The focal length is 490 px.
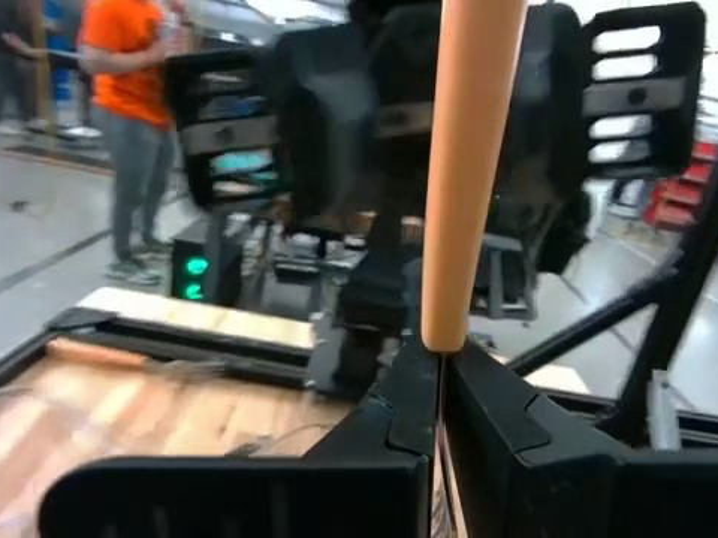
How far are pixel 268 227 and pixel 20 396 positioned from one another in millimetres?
2182

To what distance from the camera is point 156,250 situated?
3.22 meters

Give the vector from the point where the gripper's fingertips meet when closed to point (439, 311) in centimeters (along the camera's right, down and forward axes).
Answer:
(-0.3, -1.2, -1.9)

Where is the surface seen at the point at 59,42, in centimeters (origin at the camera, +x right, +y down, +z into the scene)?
(-279.7, -212.3, 473.2)

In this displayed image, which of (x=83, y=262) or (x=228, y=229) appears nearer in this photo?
(x=228, y=229)

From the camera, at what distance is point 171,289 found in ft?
7.26

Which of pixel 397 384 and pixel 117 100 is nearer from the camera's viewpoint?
pixel 397 384

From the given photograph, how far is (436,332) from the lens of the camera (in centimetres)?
9.1

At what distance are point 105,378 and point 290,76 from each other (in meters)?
0.52

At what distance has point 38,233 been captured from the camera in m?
3.30

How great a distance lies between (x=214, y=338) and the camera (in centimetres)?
66.6

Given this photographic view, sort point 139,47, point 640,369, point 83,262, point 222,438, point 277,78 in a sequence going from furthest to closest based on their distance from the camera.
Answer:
point 83,262
point 139,47
point 640,369
point 222,438
point 277,78

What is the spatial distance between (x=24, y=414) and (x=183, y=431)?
149 mm

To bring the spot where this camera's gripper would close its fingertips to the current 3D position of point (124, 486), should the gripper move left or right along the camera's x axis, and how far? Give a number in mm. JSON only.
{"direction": "left", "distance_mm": 35}

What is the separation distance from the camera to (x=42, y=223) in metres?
3.49

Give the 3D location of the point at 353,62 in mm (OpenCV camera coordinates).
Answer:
(-1, -70, 165)

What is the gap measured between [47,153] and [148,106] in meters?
3.14

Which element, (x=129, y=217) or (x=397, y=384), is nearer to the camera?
(x=397, y=384)

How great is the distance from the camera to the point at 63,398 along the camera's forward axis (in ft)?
1.73

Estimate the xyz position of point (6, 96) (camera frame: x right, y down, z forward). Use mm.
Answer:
(-3311, -1630, 4800)

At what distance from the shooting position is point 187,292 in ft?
7.17

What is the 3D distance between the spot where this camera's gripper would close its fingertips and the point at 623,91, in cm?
12.0

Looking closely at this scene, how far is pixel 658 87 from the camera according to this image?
0.16m

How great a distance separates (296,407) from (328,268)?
2.11 meters

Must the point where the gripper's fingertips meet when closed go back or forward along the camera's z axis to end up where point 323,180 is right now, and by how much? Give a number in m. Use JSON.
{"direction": "forward", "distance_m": 0.060}

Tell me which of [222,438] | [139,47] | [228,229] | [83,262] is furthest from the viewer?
[83,262]

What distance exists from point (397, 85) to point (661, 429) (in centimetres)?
57.3
